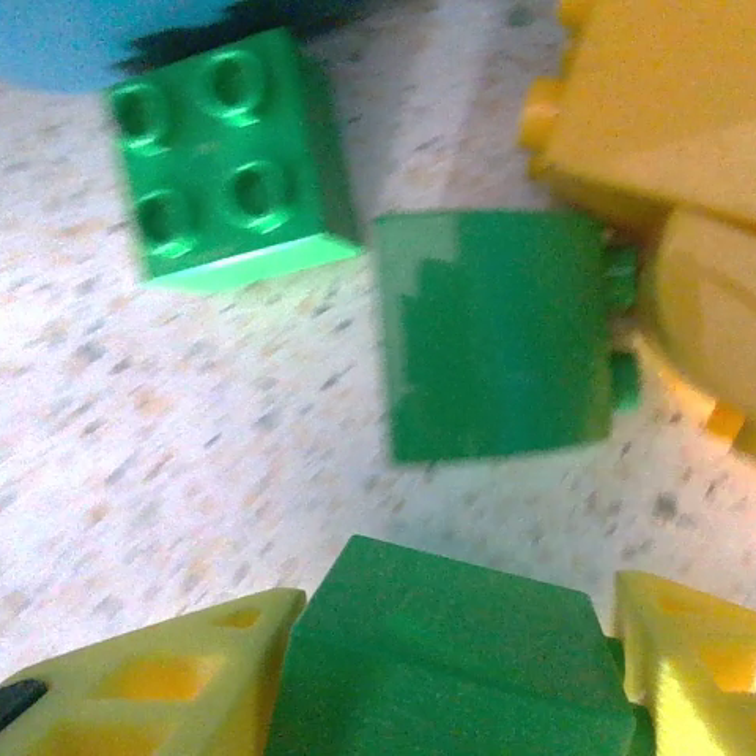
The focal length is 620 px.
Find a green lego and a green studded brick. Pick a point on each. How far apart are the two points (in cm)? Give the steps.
Green lego: pixel (452, 662), depth ≈ 7.2 cm
Green studded brick: pixel (232, 158), depth ≈ 9.1 cm
Gap in the image plane ≈ 7.4 cm
Depth gap = 9.1 - 7.2 = 1.9 cm
Distance = √(gap in the image plane² + depth gap²) = √(7.4² + 1.9²) = 7.6 cm
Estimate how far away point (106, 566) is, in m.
0.124
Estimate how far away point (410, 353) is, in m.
0.076
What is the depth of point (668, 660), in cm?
6.6
